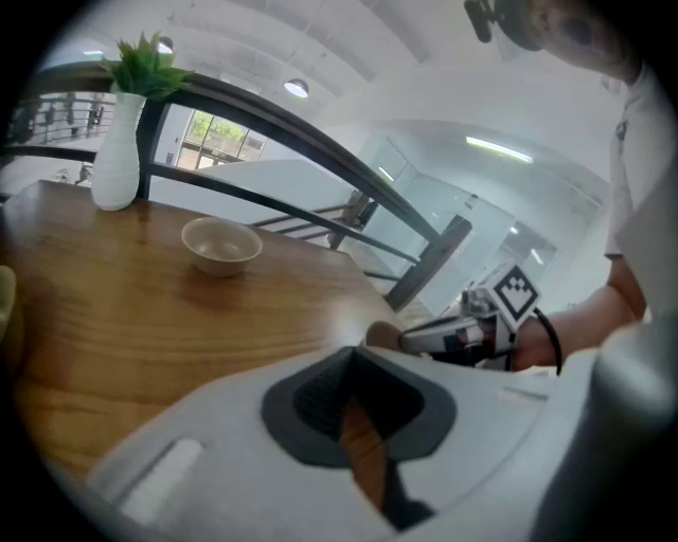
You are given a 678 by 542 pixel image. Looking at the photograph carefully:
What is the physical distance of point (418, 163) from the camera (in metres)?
3.274

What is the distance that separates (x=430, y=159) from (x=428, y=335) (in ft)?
14.464

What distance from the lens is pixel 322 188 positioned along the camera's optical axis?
1909mm

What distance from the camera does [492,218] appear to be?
2.304 meters

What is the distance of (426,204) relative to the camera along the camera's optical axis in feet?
10.877

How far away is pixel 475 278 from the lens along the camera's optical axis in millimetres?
2477

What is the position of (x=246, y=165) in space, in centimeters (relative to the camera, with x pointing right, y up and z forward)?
(-107.5, 108.7, 134.9)

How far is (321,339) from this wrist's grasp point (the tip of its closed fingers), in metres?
0.130

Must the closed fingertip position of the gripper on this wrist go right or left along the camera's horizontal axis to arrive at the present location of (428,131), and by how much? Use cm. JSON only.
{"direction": "right", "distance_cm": 112.5}

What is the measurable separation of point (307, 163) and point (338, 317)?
6.395 ft

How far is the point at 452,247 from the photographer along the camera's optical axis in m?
1.186

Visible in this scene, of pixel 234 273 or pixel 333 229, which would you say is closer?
pixel 234 273

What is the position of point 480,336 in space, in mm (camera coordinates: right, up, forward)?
(153, -79, 147)

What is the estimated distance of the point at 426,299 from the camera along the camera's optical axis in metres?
3.137

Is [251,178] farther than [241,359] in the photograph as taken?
Yes

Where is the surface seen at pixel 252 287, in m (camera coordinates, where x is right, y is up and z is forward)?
(-0.145, -0.029, 0.220)

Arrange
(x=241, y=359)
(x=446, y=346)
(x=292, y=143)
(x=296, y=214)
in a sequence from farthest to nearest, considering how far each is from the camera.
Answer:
1. (x=296, y=214)
2. (x=292, y=143)
3. (x=446, y=346)
4. (x=241, y=359)

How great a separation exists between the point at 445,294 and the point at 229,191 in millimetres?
3434

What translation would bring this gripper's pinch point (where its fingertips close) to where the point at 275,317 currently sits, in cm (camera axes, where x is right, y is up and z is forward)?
(-10.8, -1.4, 9.5)

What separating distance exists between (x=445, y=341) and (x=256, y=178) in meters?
2.017

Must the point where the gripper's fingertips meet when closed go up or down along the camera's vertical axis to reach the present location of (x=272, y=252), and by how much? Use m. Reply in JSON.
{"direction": "up", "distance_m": 0.088}

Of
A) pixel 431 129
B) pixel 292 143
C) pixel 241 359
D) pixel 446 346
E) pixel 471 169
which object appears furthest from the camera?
pixel 471 169

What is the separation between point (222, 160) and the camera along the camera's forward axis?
4708mm

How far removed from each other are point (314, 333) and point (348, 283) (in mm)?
190

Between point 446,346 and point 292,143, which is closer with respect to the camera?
point 446,346

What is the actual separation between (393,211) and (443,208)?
3.158 metres

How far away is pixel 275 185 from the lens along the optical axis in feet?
5.284
